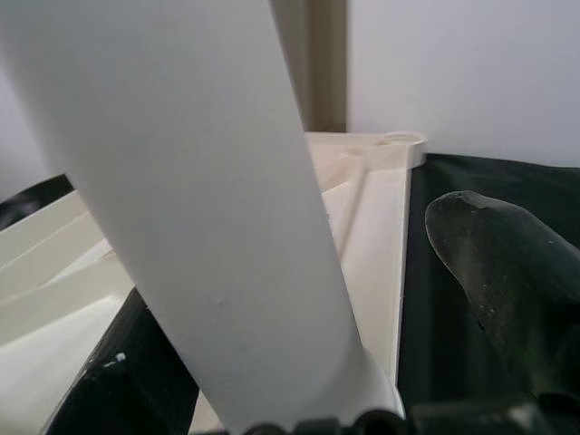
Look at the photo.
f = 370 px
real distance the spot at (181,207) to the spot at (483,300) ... 2.4 inches
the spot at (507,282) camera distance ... 2.6 inches
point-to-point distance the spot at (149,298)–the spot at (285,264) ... 0.9 inches
